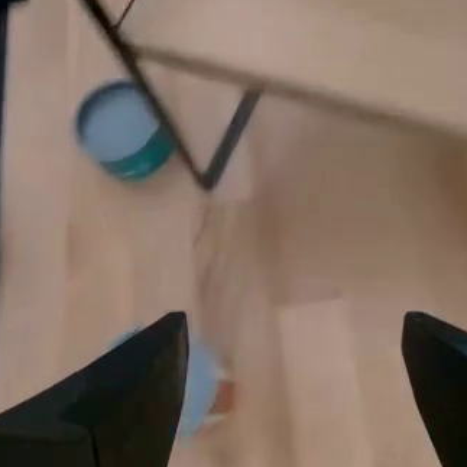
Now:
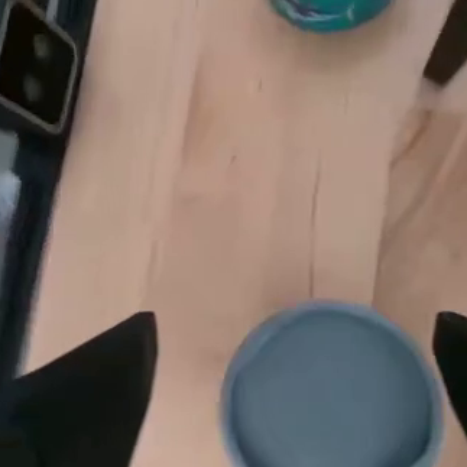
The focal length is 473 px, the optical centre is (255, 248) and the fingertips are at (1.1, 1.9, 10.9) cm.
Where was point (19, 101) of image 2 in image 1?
out of view
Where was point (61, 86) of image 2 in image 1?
out of view
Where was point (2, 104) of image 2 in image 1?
out of view
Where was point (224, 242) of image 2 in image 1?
[104, 313]
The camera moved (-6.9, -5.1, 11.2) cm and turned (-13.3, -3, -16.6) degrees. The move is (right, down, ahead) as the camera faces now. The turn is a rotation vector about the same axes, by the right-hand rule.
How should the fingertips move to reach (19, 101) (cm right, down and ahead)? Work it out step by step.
Match in image 1: out of view, so can't triangulate
Depth ≈ 18.2 cm
Right of the camera = (x - centre x) * depth / focal length = (19 - 255) * 18.2 / 473 = -9.1 cm
Down from the camera = (y - centre y) * depth / focal length = (101 - 248) * 18.2 / 473 = -5.7 cm
Offset = (right, down, depth) - fingertips = (-9.1, -5.7, 18.2) - (1.1, 1.9, 10.9) = (-10.2, -7.6, 7.3) cm
Between the fingers? no
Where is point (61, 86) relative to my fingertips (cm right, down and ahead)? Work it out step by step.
Match in image 1: out of view, so can't triangulate
Depth ≈ 20.4 cm
Right of the camera ≈ -8.5 cm
Down from the camera ≈ -7.1 cm
Offset = (right, down, depth) - fingertips = (-8.5, -7.1, 20.4) - (1.1, 1.9, 10.9) = (-9.6, -9.0, 9.5) cm
Between the fingers? no
